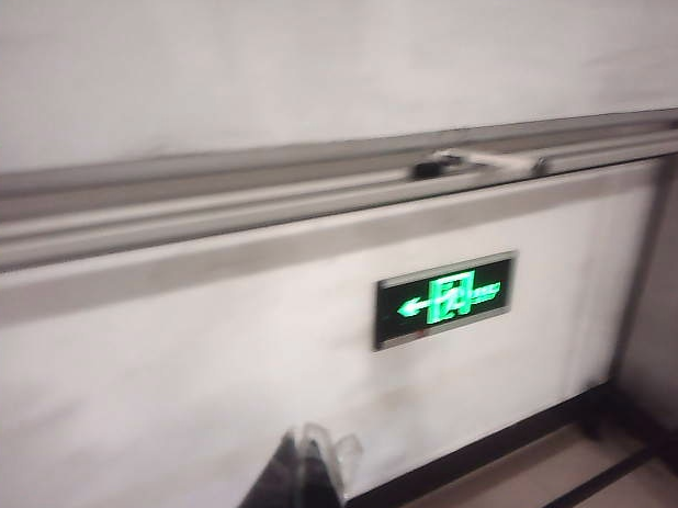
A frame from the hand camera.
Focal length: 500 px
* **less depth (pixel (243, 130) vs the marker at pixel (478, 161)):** Pixel (243, 130).
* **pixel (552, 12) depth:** 0.550 meters.
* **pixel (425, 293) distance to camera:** 0.985 meters.
